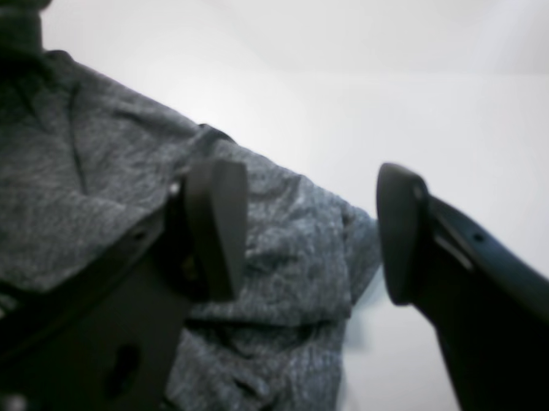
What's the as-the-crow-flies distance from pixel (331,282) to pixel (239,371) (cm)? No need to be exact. About 6 centimetres
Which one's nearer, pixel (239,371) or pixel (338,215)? Pixel (239,371)
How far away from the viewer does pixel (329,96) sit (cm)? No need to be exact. About 26 centimetres
